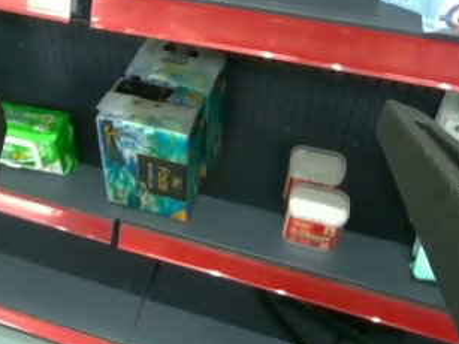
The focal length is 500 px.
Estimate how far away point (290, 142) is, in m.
0.806
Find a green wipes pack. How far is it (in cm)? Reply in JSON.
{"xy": [36, 148], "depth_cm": 75.7}
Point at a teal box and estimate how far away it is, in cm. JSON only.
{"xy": [150, 142], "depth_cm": 65.3}
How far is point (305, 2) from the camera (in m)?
0.463
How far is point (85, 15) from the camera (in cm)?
50.5
